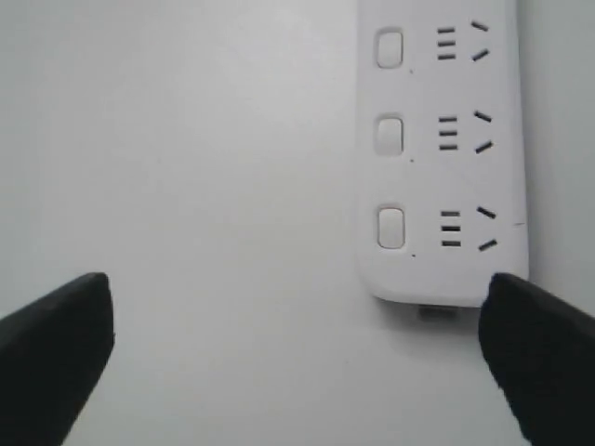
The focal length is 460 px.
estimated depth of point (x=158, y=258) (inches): 11.0
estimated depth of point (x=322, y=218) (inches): 9.7
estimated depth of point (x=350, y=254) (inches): 9.4
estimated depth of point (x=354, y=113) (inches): 9.9
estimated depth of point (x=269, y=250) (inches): 10.1
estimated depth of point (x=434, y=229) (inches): 7.8
